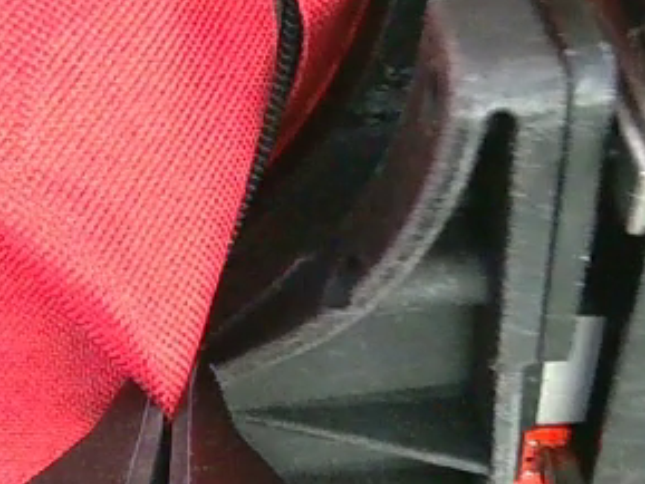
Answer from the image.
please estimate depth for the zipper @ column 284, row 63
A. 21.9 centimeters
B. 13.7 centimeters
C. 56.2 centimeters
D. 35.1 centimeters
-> B.
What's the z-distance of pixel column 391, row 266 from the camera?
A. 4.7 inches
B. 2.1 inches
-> A.
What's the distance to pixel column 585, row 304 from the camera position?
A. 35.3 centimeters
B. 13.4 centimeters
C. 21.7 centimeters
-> B.
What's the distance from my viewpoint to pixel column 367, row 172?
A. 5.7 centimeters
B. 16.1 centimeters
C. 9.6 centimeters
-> B.
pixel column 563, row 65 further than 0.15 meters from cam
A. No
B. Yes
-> A.
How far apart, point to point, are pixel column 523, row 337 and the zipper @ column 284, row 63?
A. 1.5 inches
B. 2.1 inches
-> B.
